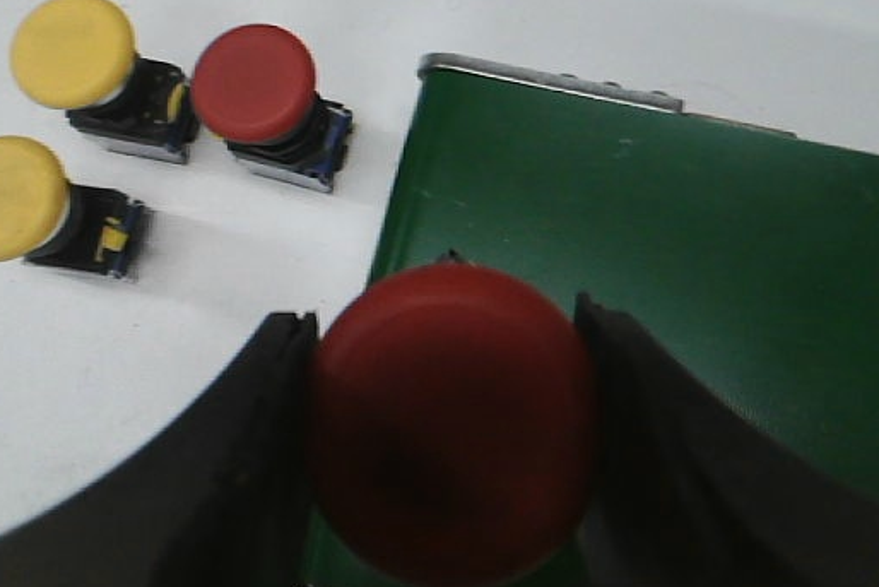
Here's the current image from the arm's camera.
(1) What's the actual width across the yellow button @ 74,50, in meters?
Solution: Approximately 0.037 m.
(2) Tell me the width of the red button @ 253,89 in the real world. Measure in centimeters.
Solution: roughly 3.7 cm
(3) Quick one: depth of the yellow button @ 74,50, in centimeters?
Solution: 25.7 cm.
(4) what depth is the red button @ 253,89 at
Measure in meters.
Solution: It's about 0.251 m away.
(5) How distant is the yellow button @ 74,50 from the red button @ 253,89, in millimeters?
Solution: Straight line: 58 mm.
